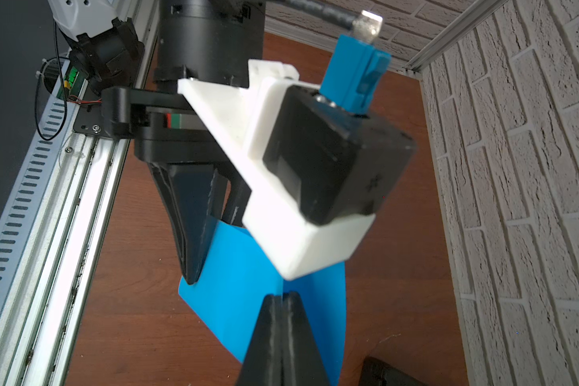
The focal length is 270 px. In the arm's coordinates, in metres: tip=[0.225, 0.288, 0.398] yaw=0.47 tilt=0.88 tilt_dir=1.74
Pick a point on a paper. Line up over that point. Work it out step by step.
Paper: pixel (235, 294)
Spot straight below the gripper: (259, 299)
Error right in the picture ≈ -0.008 m
Error up in the picture ≈ 0.001 m
Picture right, in the arm's axes = (cos(yaw), sin(yaw)) = (cos(0.47), sin(0.47)) = (0.892, 0.453)
Picture up, in the arm's axes = (-sin(yaw), cos(yaw)) = (-0.453, 0.892)
Move = error right × picture right + error up × picture up = -0.008 × (0.892, 0.453) + 0.001 × (-0.453, 0.892) = (-0.008, -0.003) m
Goal = tip + move = (0.225, 0.288) + (-0.008, -0.003) = (0.217, 0.285) m
Length of the move = √((-0.008)² + (-0.003)²) = 0.009 m
Lined up to begin with (within 0.02 m)? 0.009 < 0.02, so yes
